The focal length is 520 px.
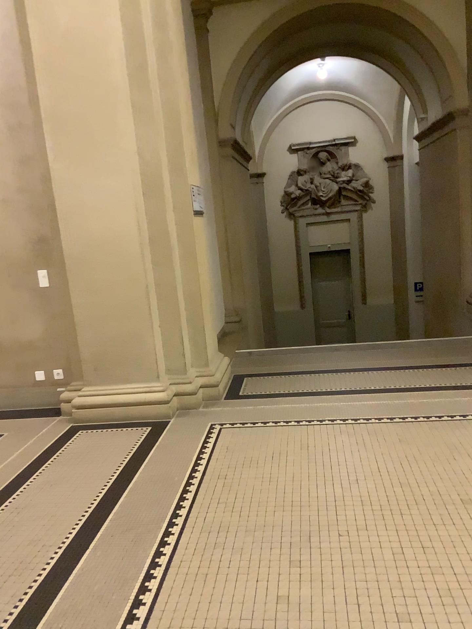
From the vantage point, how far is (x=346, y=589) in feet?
6.78

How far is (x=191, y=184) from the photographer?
454 centimetres

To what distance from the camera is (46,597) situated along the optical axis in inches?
86.1

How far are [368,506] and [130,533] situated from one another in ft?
3.92

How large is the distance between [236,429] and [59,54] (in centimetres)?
304

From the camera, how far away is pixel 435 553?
2223mm

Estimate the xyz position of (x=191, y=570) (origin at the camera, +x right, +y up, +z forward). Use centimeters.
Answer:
(-19, -114, 227)

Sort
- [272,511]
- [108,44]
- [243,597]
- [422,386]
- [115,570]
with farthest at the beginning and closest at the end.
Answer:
[422,386] → [108,44] → [272,511] → [115,570] → [243,597]

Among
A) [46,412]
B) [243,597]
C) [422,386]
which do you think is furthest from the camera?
[46,412]

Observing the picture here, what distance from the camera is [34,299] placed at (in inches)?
180

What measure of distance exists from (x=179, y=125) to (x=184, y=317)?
5.19ft

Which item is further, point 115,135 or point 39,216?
point 39,216

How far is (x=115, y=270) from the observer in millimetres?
4066

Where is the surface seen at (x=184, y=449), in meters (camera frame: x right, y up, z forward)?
(-0.34, -0.95, 3.50)

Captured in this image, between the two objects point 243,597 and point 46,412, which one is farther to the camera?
point 46,412

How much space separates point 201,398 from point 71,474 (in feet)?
4.56

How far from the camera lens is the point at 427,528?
2391 mm

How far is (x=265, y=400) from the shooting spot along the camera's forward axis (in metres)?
4.30

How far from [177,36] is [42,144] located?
4.53 feet

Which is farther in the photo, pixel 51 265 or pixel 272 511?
pixel 51 265

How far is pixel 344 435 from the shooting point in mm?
3516

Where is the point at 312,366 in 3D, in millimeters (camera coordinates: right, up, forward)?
(734, -556, 4961)

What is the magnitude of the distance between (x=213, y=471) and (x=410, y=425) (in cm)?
140
